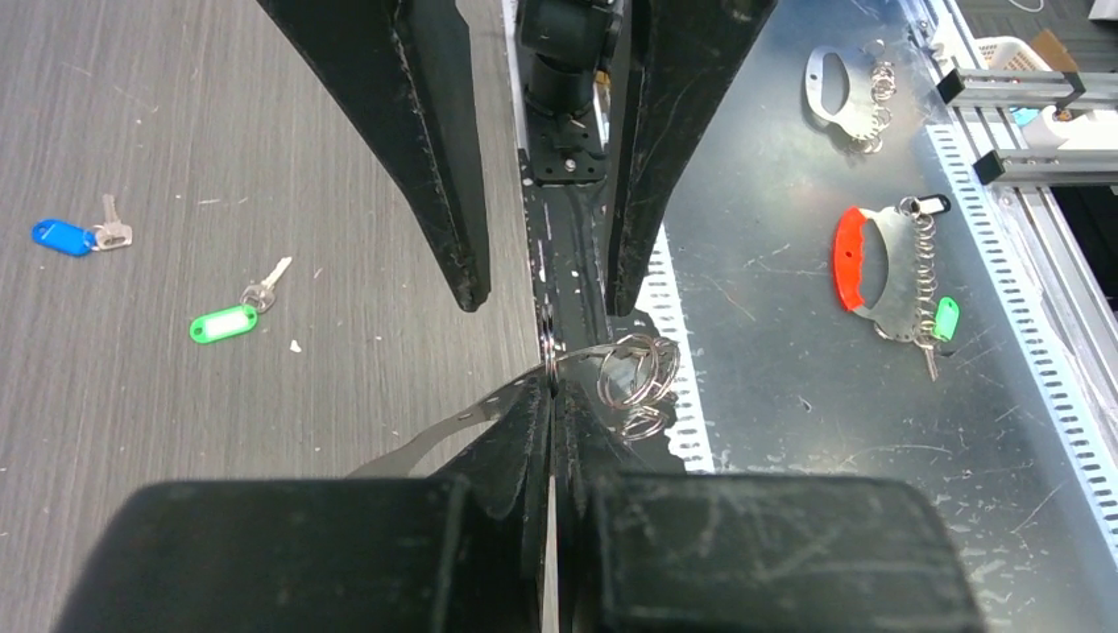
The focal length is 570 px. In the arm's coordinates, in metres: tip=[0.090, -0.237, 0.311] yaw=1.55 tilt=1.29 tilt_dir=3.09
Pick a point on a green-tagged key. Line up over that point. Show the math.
Green-tagged key: at (215, 326)
Going straight down, the gripper lands at: (505, 505)
Offset right in the image: about -0.228 m
Offset up in the image: about 0.125 m
Image right, in the arm's axes = (cos(yaw), sin(yaw)) = (cos(1.55), sin(1.55)) = (0.021, 1.000)
Image up, in the arm's axes = (-sin(yaw), cos(yaw)) = (-1.000, 0.021)
Move = offset right * image right + offset up * image up = -0.228 * (0.021, 1.000) + 0.125 * (-1.000, 0.021) = (-0.130, -0.225) m
Goal = tip + move = (0.090, -0.237) + (-0.130, -0.225) = (-0.040, -0.462) m
Length of the move = sqrt((-0.130)^2 + (-0.225)^2) = 0.260 m
Lined up before the move (within 0.02 m)? 0.260 >= 0.02, so no
